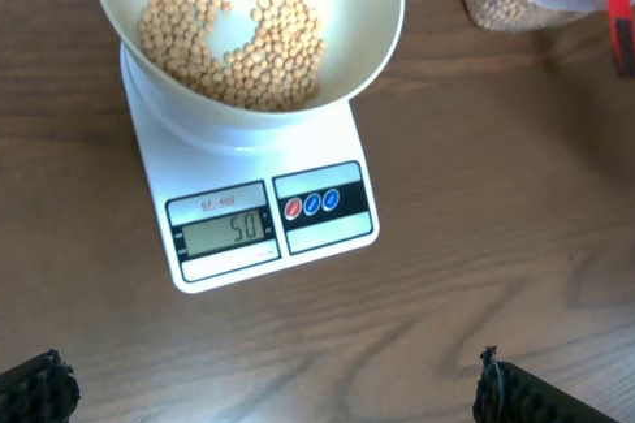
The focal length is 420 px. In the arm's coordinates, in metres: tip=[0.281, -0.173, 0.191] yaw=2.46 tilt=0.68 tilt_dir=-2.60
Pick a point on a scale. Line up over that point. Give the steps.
Scale: pixel (263, 195)
Spot straight below the gripper: (198, 334)
Error right in the picture ≈ 0.037 m
Error up in the picture ≈ 0.093 m
Picture right, in the arm's axes = (cos(yaw), sin(yaw)) = (cos(2.46), sin(2.46)) = (-0.777, 0.630)
Picture up, in the arm's axes = (-sin(yaw), cos(yaw)) = (-0.630, -0.777)
Move = error right × picture right + error up × picture up = 0.037 × (-0.777, 0.630) + 0.093 × (-0.630, -0.777) = (-0.087, -0.049) m
Target = tip + move = (0.281, -0.173) + (-0.087, -0.049) = (0.194, -0.222) m
Distance to move = √((-0.087)² + (-0.049)²) = 0.100 m
Lined up to begin with (within 0.02 m)? 0.100 ≥ 0.02, so no
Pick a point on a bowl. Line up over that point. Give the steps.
Bowl: pixel (361, 21)
Spot straight below the gripper: (198, 334)
Error right in the picture ≈ 0.083 m
Error up in the picture ≈ 0.192 m
Picture right, in the arm's axes = (cos(yaw), sin(yaw)) = (cos(2.46), sin(2.46)) = (-0.777, 0.630)
Picture up, in the arm's axes = (-sin(yaw), cos(yaw)) = (-0.630, -0.777)
Move = error right × picture right + error up × picture up = 0.083 × (-0.777, 0.630) + 0.192 × (-0.630, -0.777) = (-0.185, -0.097) m
Target = tip + move = (0.281, -0.173) + (-0.185, -0.097) = (0.096, -0.270) m
Distance to move = √((-0.185)² + (-0.097)²) = 0.209 m
Lined up to begin with (within 0.02 m)? 0.209 ≥ 0.02, so no
